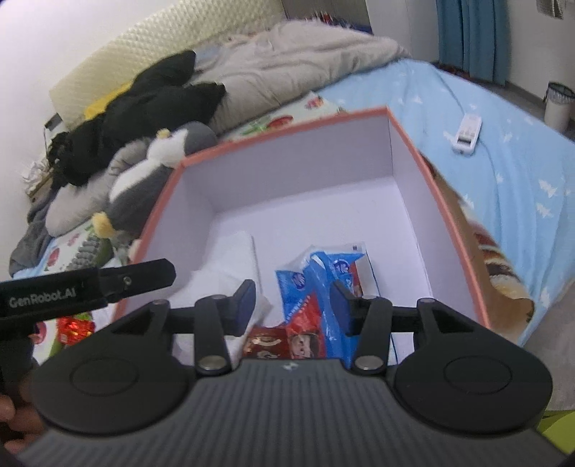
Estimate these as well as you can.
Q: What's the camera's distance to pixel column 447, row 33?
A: 148.0 centimetres
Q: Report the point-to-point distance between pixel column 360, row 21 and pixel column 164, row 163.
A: 177.0 centimetres
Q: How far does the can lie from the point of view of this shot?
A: can not visible
